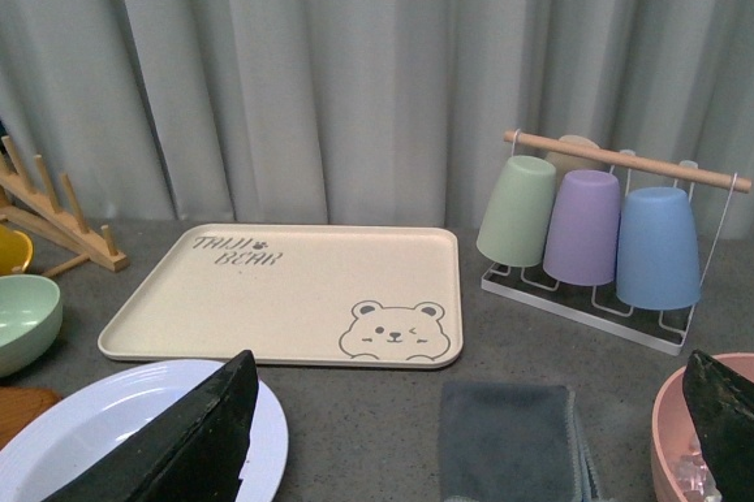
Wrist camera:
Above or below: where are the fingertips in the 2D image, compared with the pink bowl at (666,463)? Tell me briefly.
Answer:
The fingertips appear above the pink bowl at (666,463) in the 2D image.
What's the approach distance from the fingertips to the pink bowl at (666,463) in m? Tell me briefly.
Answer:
Roughly 0.134 meters.
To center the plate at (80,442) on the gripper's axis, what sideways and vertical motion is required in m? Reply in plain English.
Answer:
0.279 meters to the left and 0.273 meters down, then it's aligned.
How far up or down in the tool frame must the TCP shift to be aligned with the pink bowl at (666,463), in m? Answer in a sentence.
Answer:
The TCP, moving up or down in gripper coordinates to center on the pink bowl at (666,463), needs to go 0.207 meters down.
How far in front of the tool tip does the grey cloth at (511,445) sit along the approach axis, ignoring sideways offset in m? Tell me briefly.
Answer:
About 0.214 meters along the axis.
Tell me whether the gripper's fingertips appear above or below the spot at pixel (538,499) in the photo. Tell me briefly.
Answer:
The gripper's fingertips appear above the spot at pixel (538,499) in the photo.
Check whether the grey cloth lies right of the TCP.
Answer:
yes
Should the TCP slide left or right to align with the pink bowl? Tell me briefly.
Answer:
Right, I think.
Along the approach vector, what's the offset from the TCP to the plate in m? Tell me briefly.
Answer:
Roughly 0.201 meters ahead of the tips.
